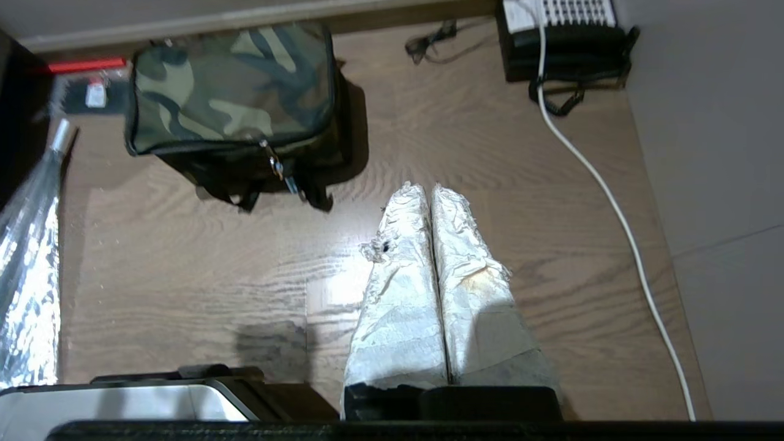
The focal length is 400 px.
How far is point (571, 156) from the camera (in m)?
0.690
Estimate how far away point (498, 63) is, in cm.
75.1
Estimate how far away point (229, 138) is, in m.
0.568
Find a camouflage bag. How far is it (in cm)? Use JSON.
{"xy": [237, 115], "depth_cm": 57.7}
